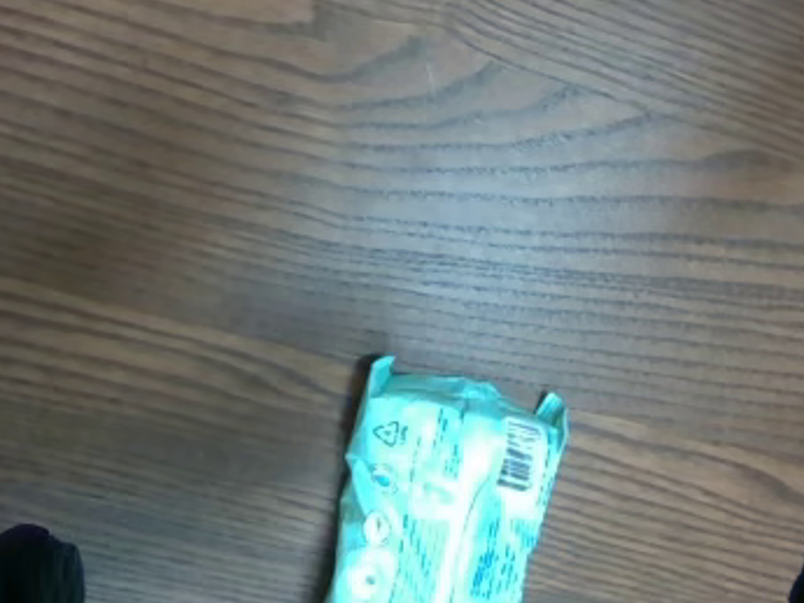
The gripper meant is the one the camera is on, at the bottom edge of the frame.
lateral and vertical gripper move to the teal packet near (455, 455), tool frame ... right by 9 millimetres; down by 93 millimetres
